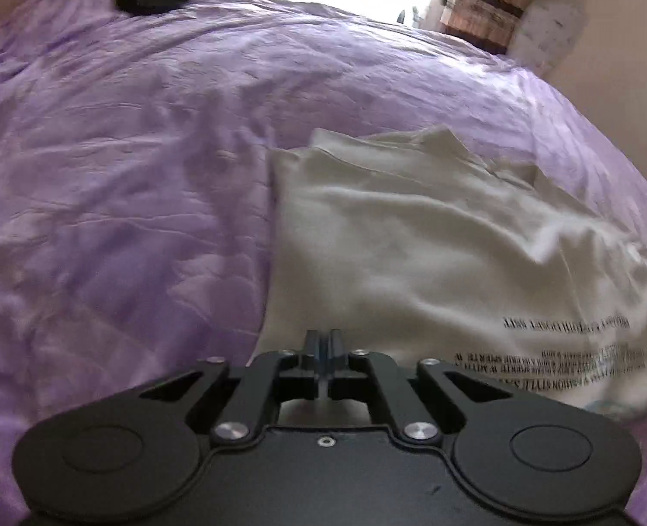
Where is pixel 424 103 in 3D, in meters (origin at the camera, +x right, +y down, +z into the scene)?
(0.128, -0.201, 0.352)

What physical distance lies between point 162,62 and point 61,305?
361 millimetres

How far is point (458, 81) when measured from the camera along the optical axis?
0.454 meters

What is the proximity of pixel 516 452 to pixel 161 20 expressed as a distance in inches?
31.71

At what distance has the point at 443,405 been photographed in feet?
0.239

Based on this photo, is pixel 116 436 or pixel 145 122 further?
pixel 145 122

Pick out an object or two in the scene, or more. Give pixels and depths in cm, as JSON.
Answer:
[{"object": "purple bedspread", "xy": [126, 173], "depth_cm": 20.2}, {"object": "white T-shirt", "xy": [407, 237], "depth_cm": 17.2}]

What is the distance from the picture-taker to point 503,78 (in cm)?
57.5

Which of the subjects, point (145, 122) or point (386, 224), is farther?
point (145, 122)

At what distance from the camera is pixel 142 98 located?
0.269 m

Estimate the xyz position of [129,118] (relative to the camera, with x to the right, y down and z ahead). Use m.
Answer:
(-0.192, -0.141, 0.246)

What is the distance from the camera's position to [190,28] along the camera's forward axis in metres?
0.433

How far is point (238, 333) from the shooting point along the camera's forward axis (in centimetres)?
15.0

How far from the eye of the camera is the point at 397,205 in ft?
0.604

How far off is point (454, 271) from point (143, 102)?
1.088 feet

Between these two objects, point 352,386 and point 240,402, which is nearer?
point 240,402

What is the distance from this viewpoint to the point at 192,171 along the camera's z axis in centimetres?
21.5

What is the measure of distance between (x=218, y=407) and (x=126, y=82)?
398 mm
